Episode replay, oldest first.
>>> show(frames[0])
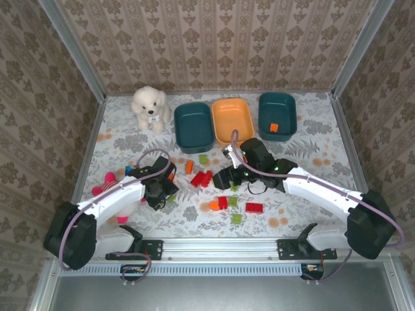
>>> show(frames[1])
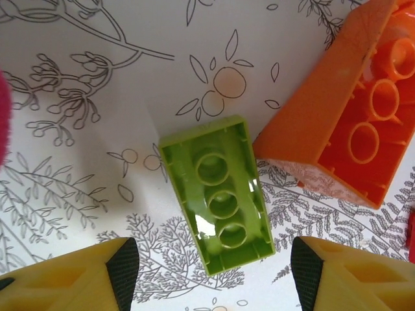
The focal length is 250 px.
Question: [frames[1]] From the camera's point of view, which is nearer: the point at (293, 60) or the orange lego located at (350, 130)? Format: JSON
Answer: {"result": "orange lego located at (350, 130)"}

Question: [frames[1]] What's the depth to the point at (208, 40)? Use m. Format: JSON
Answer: {"result_m": 0.089}

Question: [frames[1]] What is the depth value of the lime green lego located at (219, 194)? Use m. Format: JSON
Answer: {"result_m": 0.101}

